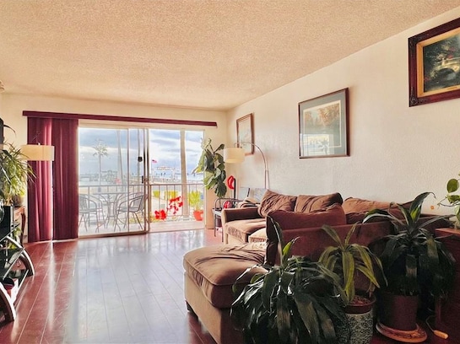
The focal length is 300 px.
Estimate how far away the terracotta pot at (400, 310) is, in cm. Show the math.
Endpoints: (376, 308), (418, 308)
Actual span ≈ 28.0 cm
Apparent span = 418 - 376 = 42 px
Distance = focal length · actual span / apparent span = 300 · 28.0 / 42 = 200.0 cm
